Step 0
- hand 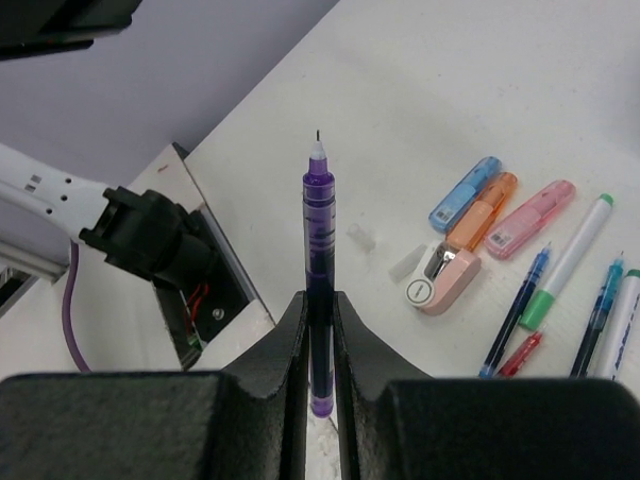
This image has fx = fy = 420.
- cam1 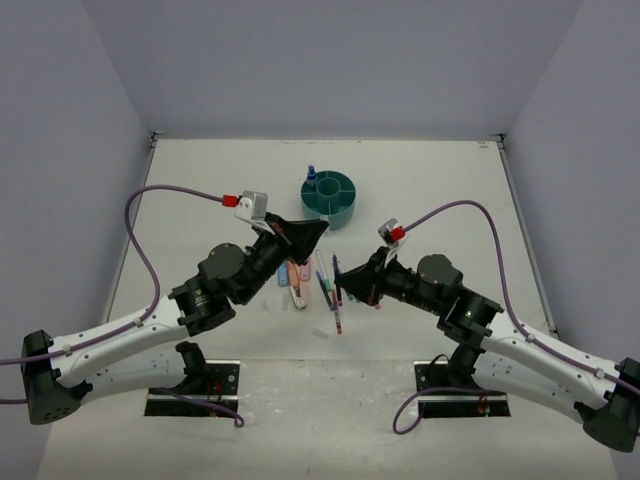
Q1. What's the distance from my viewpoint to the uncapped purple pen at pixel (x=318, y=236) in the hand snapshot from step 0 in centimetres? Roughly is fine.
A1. Close to 13 cm.

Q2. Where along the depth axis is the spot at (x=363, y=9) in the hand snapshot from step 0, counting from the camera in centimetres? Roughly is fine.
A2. 62 cm from the camera.

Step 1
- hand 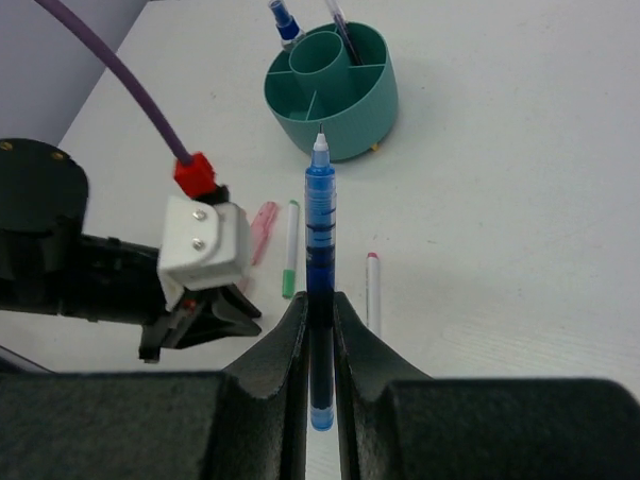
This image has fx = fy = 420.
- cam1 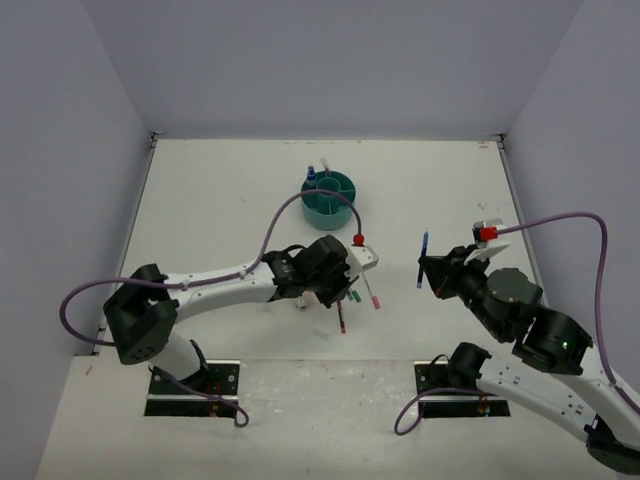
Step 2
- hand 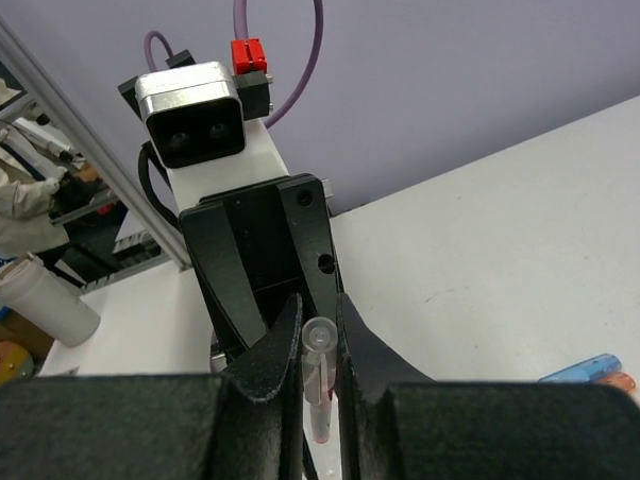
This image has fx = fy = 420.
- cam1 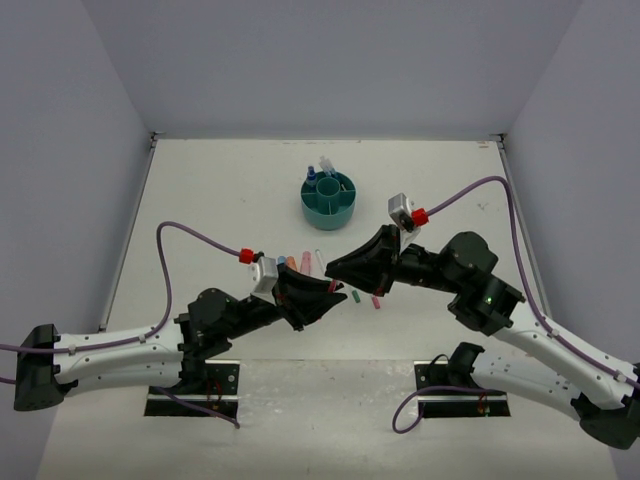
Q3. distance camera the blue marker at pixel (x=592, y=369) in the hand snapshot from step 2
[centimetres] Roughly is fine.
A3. It's 42 cm away.

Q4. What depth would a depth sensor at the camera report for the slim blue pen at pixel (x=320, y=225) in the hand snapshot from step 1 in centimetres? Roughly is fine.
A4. 13 cm from the camera.

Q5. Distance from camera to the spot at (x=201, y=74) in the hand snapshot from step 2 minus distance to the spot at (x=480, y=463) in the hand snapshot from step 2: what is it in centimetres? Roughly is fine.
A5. Roughly 15 cm farther from the camera.

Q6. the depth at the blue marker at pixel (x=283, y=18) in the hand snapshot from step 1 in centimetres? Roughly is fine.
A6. Depth: 46 cm.

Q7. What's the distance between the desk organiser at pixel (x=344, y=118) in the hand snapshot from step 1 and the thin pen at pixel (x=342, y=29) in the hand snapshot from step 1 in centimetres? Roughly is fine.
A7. That's roughly 12 cm.

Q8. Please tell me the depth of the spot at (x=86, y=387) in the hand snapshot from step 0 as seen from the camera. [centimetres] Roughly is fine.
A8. 3 cm or so.

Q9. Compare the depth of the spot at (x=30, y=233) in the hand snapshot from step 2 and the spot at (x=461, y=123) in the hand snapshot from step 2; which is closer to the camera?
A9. The spot at (x=461, y=123) in the hand snapshot from step 2, by the look of it.

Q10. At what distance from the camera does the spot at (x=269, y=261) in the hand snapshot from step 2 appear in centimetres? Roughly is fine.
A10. It's roughly 21 cm from the lens.

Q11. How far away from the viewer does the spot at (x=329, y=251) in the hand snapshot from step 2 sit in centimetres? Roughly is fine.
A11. Estimated at 20 cm.

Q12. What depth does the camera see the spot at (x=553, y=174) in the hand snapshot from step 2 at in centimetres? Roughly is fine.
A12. It's about 66 cm away.

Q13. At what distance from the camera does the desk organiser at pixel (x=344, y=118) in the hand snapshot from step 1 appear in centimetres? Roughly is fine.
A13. About 44 cm.

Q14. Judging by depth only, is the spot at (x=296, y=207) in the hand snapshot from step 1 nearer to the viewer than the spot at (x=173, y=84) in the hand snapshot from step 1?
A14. Yes.

